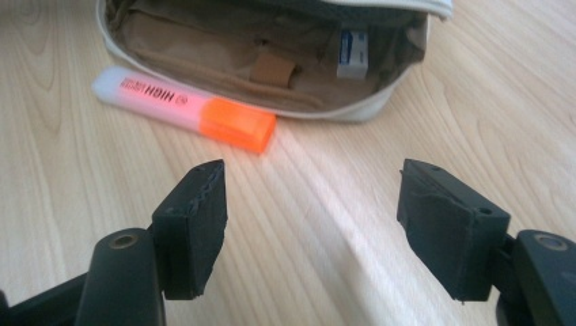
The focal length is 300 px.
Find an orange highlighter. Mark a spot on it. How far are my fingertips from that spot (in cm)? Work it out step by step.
Where the fingertips would meet: at (310, 179), depth ≈ 11.2 cm
Orange highlighter: at (184, 107), depth ≈ 17.5 cm
Ahead = object depth - fingertip depth = 17.5 - 11.2 = 6.3 cm
Right of the fingertips ≈ -7.0 cm
Down from the fingertips ≈ -3.9 cm
Distance = √(ahead² + right² + down²) = √(6.3² + (-7.0)² + (-3.9)²) = 10.2 cm
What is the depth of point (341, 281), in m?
0.14
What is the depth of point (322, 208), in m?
0.16
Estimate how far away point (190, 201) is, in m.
0.07
